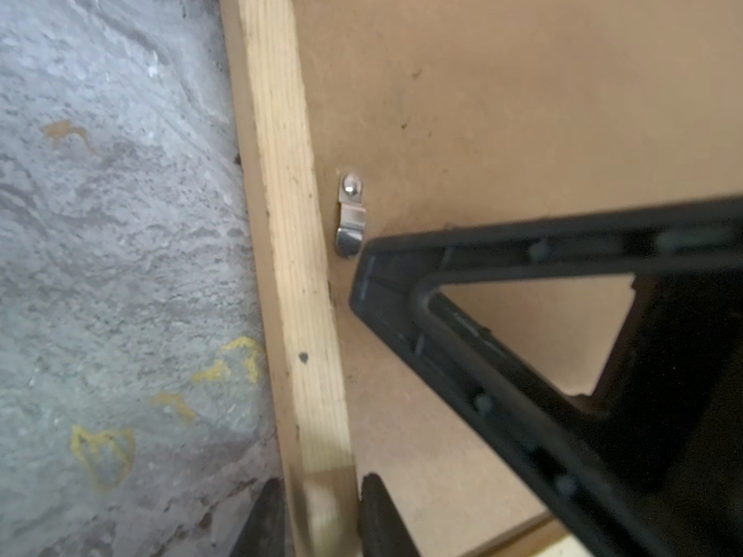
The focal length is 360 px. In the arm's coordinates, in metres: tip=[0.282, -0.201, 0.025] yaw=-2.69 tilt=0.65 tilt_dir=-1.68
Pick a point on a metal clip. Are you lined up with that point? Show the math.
Metal clip: pixel (351, 220)
Going straight down, the gripper lands at: (318, 500)
Error right in the image ≈ 0.012 m
Error up in the image ≈ 0.070 m
Image right, in the arm's axes = (cos(yaw), sin(yaw)) = (cos(-2.69), sin(-2.69)) = (-0.900, -0.436)
Image up, in the arm's axes = (-sin(yaw), cos(yaw)) = (0.436, -0.900)
Move = error right × image right + error up × image up = 0.012 × (-0.900, -0.436) + 0.070 × (0.436, -0.900) = (0.020, -0.068) m
Goal = tip + move = (0.282, -0.201) + (0.020, -0.068) = (0.302, -0.269) m
Distance to move = √(0.020² + (-0.068)²) = 0.071 m
Lined up (within 0.02 m)? 0.071 ≥ 0.02, so no
